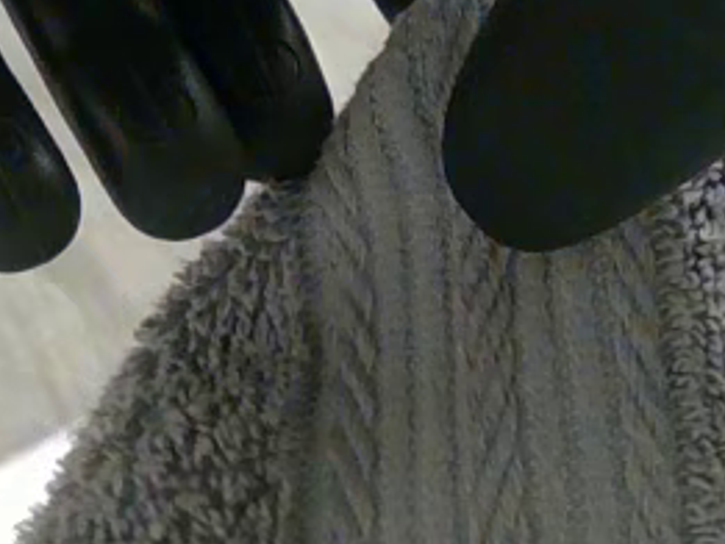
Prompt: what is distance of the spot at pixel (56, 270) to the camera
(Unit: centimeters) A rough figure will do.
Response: Around 69 cm

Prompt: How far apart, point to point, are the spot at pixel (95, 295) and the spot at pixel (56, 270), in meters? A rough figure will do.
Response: Around 0.03 m

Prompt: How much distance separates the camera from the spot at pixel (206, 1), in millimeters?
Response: Around 138 mm

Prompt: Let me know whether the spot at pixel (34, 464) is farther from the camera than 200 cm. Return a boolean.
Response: False

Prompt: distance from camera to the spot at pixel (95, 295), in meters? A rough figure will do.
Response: Around 0.71 m

